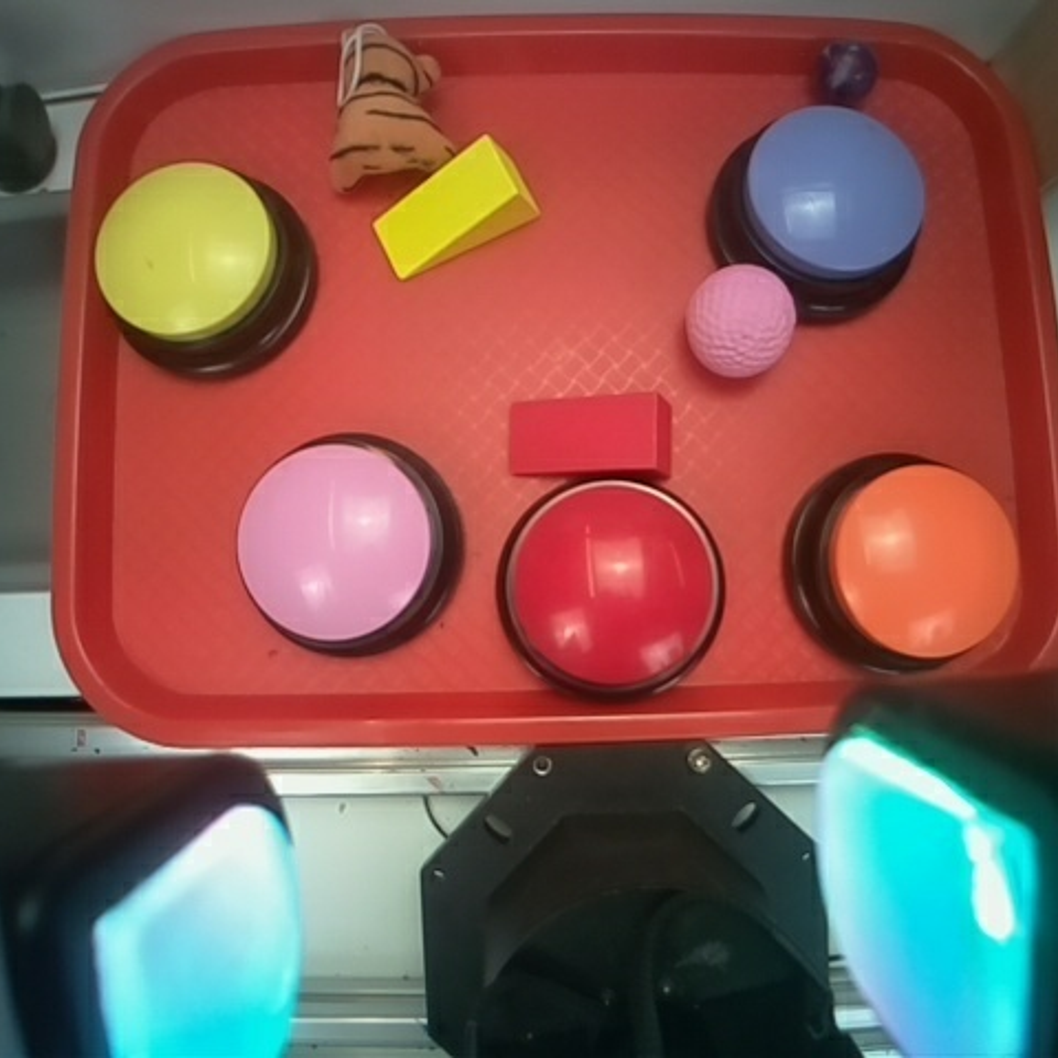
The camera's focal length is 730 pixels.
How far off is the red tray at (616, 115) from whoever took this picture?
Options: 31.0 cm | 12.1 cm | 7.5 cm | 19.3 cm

31.0 cm

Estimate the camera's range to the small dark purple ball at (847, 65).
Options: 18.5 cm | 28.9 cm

28.9 cm

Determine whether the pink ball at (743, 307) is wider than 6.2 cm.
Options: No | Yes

No

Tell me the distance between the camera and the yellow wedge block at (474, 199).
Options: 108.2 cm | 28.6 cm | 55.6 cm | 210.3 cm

28.6 cm

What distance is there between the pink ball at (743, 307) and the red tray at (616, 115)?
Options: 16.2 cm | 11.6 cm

11.6 cm

